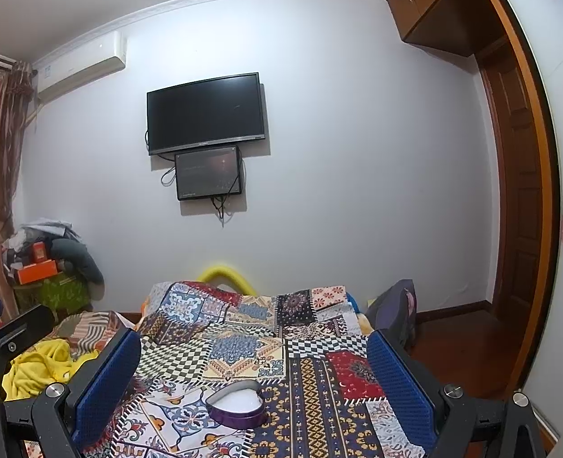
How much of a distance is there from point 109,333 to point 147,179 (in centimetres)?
101.7

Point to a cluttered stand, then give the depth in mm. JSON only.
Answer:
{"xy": [44, 277], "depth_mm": 1210}

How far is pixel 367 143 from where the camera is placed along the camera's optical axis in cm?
162.9

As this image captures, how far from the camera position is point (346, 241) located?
5.542 ft

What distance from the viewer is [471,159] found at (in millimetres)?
1648

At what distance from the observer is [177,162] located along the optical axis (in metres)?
1.545

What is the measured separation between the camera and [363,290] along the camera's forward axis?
5.671 ft

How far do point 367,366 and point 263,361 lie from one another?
22.2cm

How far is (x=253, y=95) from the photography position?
1.520 m

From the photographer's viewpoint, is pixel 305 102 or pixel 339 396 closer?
pixel 339 396

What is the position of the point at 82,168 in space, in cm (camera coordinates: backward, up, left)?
(-159.1, 47.3, 140.1)

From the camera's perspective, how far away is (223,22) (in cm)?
151.9

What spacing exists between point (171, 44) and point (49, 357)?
77.05 inches

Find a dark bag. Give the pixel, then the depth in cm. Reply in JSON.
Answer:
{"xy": [394, 312], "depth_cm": 145.3}

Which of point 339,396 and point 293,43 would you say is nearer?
point 339,396

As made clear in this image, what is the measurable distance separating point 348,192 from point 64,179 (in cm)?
201.5

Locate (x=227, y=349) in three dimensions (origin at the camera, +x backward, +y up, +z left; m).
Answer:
(-0.575, -0.270, 0.119)

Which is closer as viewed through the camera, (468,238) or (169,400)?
(169,400)

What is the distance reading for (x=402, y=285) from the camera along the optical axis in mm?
1516
